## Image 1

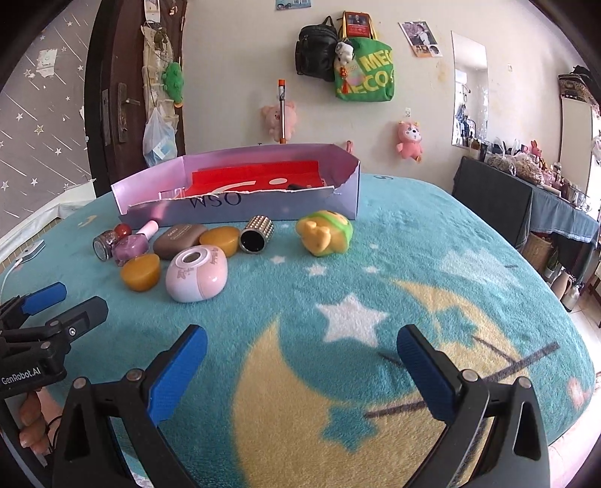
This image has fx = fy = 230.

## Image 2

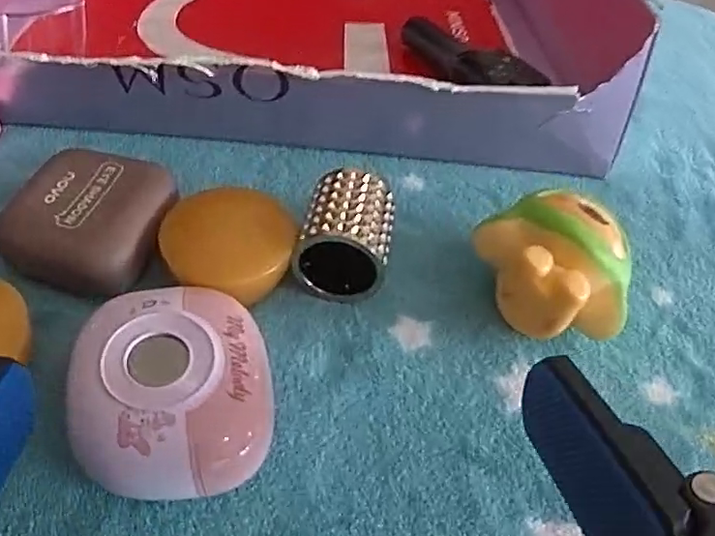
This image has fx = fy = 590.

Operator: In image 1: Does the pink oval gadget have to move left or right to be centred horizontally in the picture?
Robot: right
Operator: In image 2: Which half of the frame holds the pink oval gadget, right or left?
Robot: left
